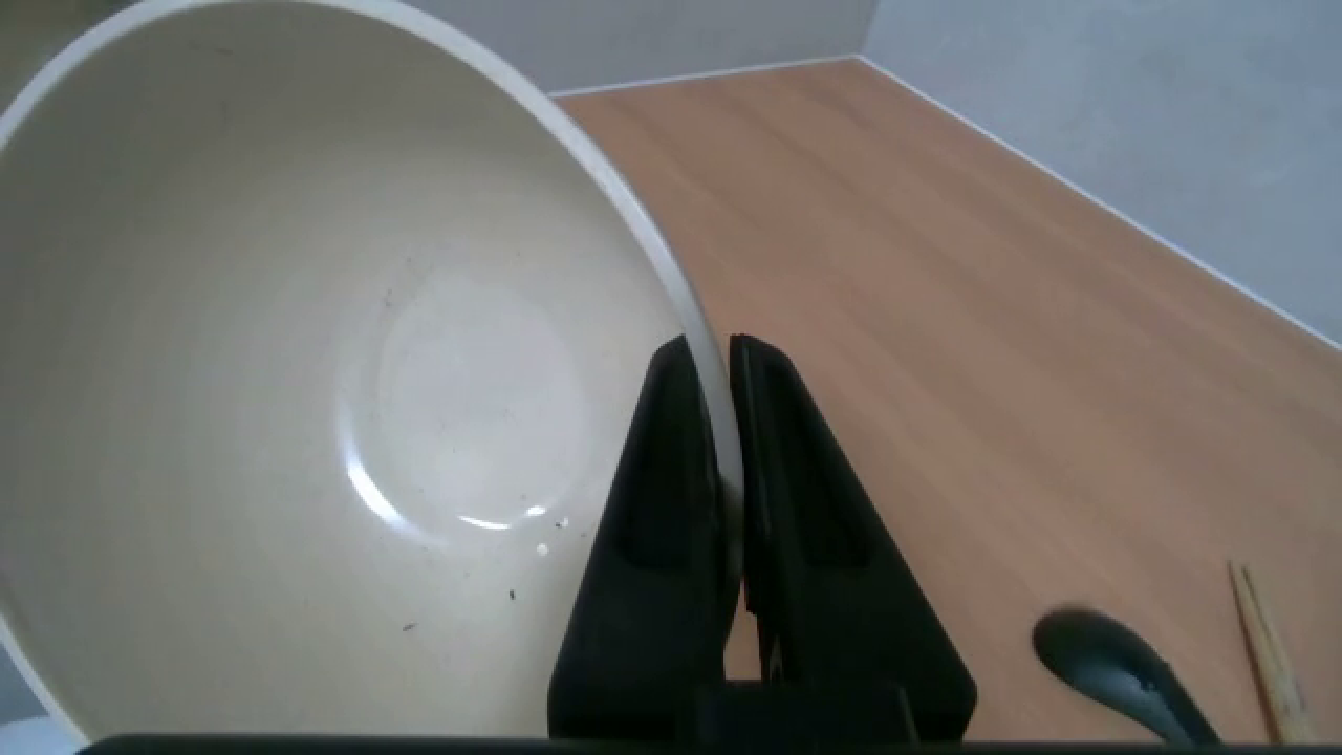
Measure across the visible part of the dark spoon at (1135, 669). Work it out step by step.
Actual size ≈ 3.1 cm
Edge pixels: (1110, 708), (1150, 649)
Size in the image = √((1150 − 1110)² + (708 − 649)²) = 71 px
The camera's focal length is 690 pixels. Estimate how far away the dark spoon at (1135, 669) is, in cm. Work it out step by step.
Distance = focal length × actual size / size in the image = 690 × 3.1 / 71 = 30.1 cm
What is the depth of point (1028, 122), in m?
0.646
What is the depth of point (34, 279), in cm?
13.0
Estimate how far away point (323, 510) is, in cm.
16.9
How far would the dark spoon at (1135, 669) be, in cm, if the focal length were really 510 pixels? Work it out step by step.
Distance = focal length × actual size / size in the image = 510 × 3.1 / 71 = 22.3 cm
